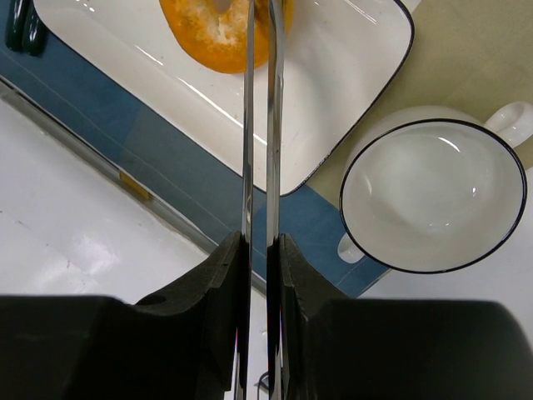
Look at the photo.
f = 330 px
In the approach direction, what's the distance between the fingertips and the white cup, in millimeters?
76
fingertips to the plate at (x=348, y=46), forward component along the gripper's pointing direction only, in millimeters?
126
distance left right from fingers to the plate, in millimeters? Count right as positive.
52
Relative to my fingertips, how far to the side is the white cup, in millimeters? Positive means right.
122
